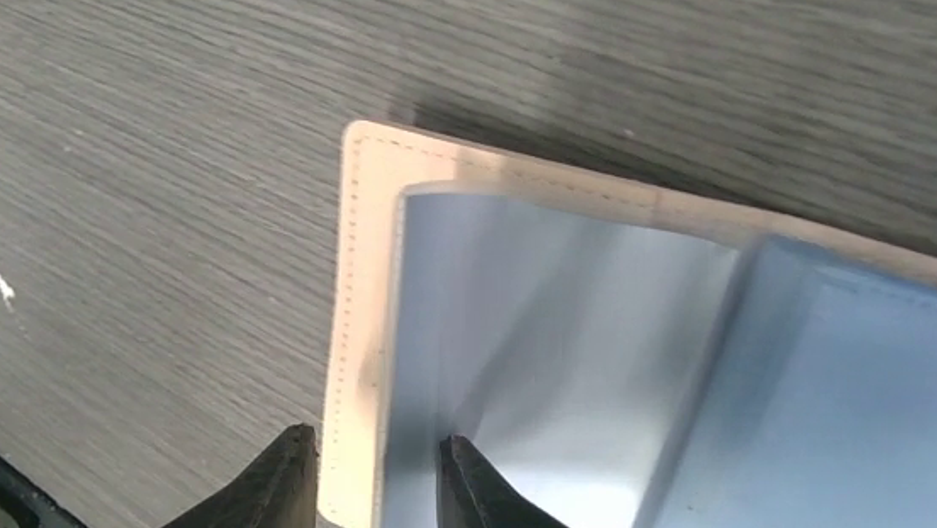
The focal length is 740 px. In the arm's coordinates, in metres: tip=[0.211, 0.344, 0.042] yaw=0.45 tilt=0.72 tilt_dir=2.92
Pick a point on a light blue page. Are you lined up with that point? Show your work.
Light blue page: pixel (897, 438)
Going straight down, the gripper lands at: (374, 443)
Gap right in the image ~ 0.085 m
Gap up in the image ~ 0.021 m
Image right, in the arm's axes = (cos(yaw), sin(yaw)) = (cos(0.45), sin(0.45)) = (0.900, 0.435)
Image up, in the arm's axes = (-sin(yaw), cos(yaw)) = (-0.435, 0.900)
Move = gap right * image right + gap up * image up = 0.085 * (0.900, 0.435) + 0.021 * (-0.435, 0.900) = (0.067, 0.056) m
New position = tip + move = (0.211, 0.344) + (0.067, 0.056) = (0.278, 0.400) m
Distance to move = sqrt(0.067**2 + 0.056**2) = 0.087 m
Lined up (within 0.02 m)? 0.087 >= 0.02, so no
